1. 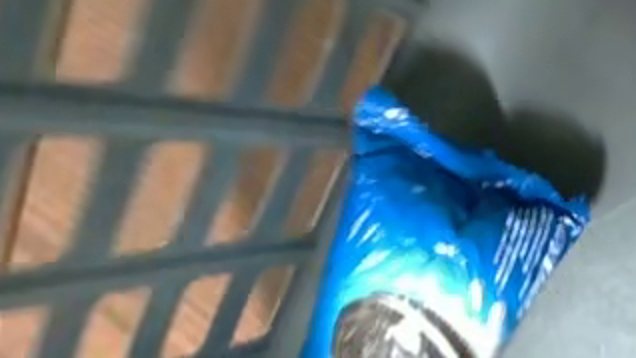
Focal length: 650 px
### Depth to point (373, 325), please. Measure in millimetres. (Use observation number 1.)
158 millimetres.

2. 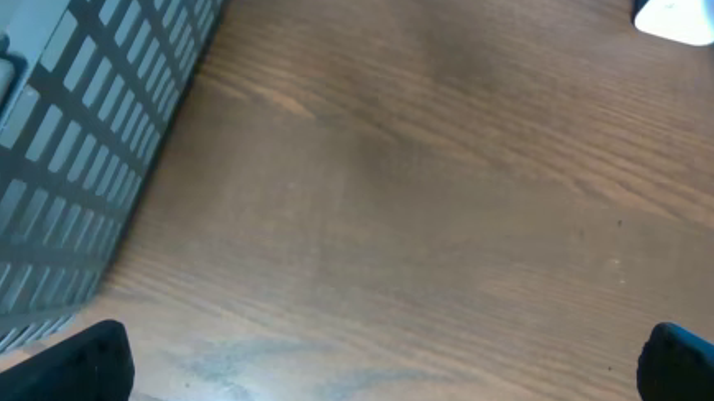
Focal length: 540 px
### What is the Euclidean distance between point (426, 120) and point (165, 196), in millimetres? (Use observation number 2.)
237 millimetres.

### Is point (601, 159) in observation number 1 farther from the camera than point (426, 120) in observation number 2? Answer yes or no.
No.

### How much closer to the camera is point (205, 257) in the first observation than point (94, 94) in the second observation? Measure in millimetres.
117 millimetres.

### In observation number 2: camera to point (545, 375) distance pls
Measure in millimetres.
448 millimetres.

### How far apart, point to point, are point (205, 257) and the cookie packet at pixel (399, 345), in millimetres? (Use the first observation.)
50 millimetres.

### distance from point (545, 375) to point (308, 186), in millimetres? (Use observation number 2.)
254 millimetres.

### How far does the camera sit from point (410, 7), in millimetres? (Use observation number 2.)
504 millimetres.

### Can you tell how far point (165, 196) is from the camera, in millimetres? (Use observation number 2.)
457 millimetres.

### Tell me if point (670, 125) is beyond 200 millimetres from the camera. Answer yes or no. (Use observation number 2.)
Yes.

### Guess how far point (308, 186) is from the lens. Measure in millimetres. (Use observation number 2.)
465 millimetres.

